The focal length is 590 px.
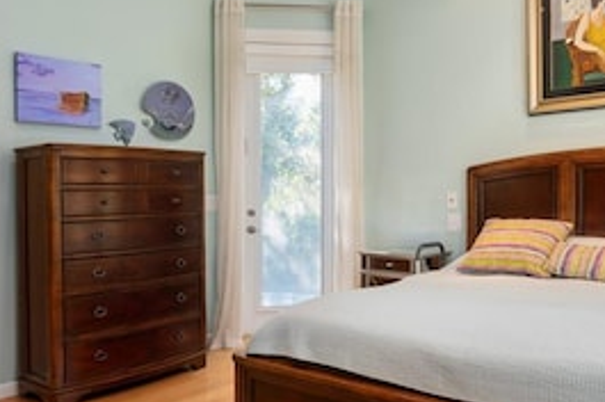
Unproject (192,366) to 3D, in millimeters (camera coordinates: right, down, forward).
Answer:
(-684, 1074, 3976)

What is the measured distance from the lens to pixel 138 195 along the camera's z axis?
3.65 m

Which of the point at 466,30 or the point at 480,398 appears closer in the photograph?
the point at 480,398

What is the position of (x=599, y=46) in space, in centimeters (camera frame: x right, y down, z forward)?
(177, -92, 331)

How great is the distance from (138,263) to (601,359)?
2.77 meters

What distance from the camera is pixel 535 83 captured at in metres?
3.56

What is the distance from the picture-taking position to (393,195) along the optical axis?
437 centimetres

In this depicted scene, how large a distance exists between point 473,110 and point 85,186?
246cm

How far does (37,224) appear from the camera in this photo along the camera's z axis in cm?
341

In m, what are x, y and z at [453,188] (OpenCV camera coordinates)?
(1.07, -0.09, 4.02)

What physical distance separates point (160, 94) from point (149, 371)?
1840mm

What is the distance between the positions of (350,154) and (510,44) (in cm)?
138

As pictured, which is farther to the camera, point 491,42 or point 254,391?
point 491,42

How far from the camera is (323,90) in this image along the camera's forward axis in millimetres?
4605

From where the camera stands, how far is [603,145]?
3.31 meters

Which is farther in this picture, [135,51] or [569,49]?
[135,51]

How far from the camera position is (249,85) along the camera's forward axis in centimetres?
460

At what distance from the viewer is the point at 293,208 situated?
4.67m

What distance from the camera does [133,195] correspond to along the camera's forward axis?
3632mm

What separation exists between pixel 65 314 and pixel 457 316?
223 centimetres

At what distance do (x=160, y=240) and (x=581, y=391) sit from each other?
2.78 m

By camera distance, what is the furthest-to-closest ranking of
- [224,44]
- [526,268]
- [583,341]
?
[224,44] > [526,268] > [583,341]

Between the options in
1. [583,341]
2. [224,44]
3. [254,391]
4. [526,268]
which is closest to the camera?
[583,341]
